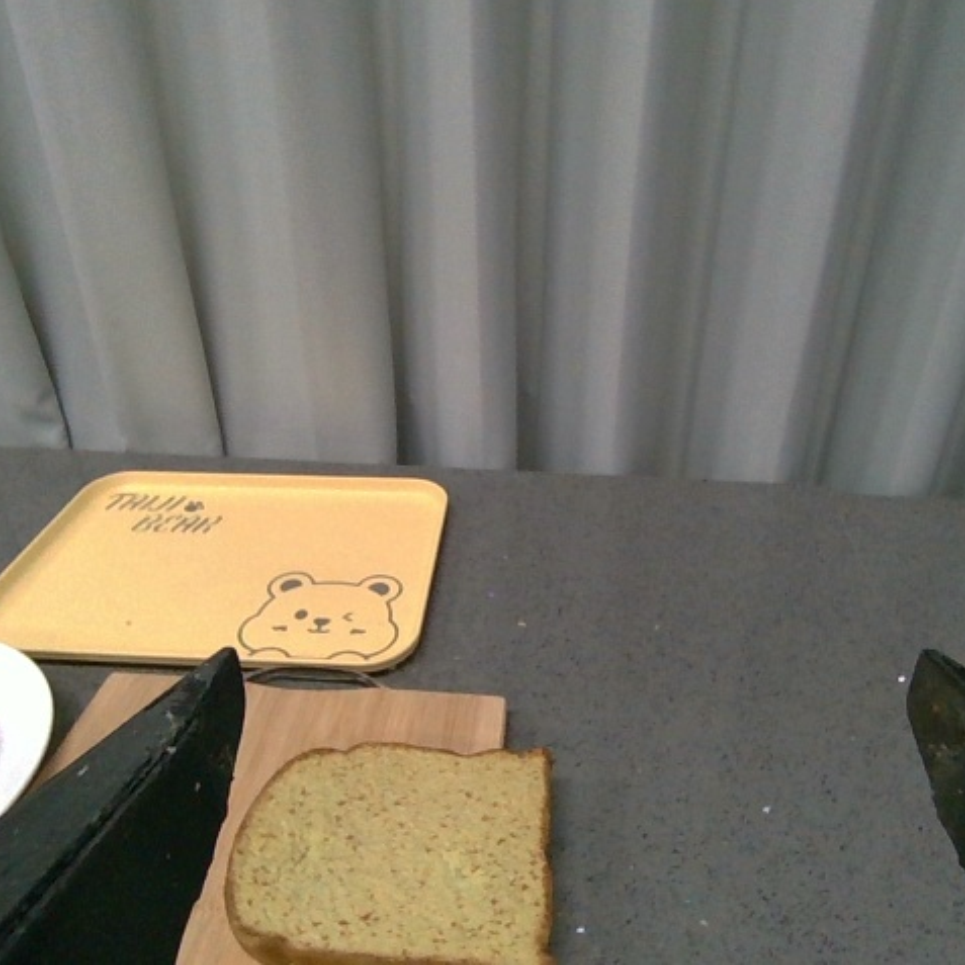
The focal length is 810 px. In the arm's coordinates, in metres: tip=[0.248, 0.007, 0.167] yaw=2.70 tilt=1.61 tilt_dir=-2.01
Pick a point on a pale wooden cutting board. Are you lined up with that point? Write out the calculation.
Pale wooden cutting board: at (377, 715)
Spot straight below the gripper: below the picture
Gap right in the picture: about -0.084 m
Gap up in the picture: about 0.269 m
Picture right, in the arm's axes = (cos(yaw), sin(yaw)) = (cos(2.70), sin(2.70)) = (-0.904, 0.427)
Picture up, in the arm's axes = (-sin(yaw), cos(yaw)) = (-0.427, -0.904)
Move = gap right * picture right + gap up * picture up = -0.084 * (-0.904, 0.427) + 0.269 * (-0.427, -0.904) = (-0.039, -0.279) m
Goal = tip + move = (0.248, 0.007) + (-0.039, -0.279) = (0.209, -0.272) m
Length of the move = sqrt((-0.039)^2 + (-0.279)^2) = 0.282 m
Lined up (within 0.02 m)? 0.282 >= 0.02, so no
